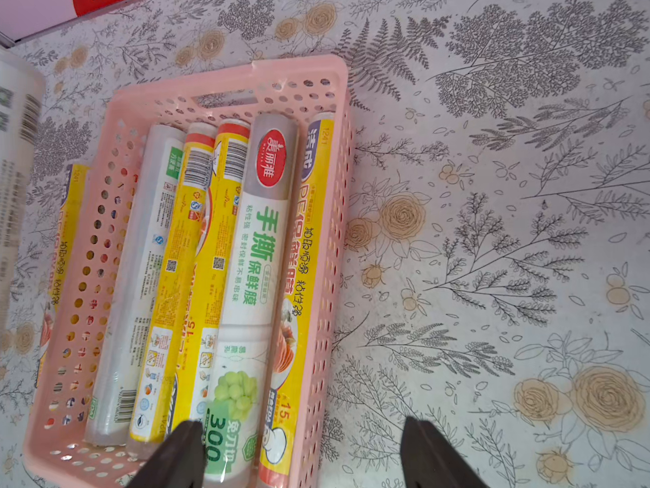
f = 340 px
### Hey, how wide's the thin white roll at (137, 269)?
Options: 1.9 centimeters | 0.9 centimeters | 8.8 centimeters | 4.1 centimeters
4.1 centimeters

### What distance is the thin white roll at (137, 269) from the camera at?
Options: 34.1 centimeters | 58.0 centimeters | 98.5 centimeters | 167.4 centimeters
34.1 centimeters

